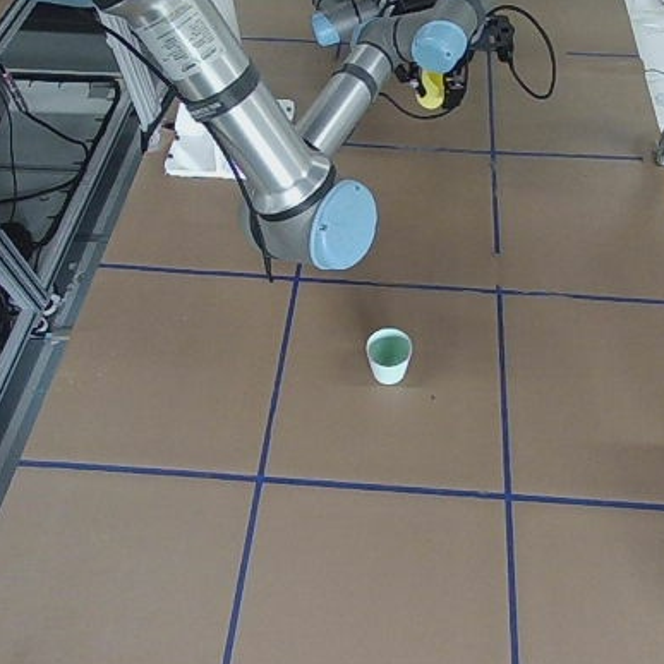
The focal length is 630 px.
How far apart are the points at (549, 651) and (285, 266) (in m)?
0.80
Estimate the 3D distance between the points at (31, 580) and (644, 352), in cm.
107.0
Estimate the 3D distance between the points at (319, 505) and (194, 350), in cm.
37.3
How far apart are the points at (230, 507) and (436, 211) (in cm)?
71.9
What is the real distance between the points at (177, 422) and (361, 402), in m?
0.31
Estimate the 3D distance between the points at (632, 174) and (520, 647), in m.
1.01
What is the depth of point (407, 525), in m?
0.98
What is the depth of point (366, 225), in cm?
84.4
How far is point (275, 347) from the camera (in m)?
1.16
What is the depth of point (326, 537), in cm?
97.0
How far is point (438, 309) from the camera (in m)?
1.21
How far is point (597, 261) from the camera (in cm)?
127.8
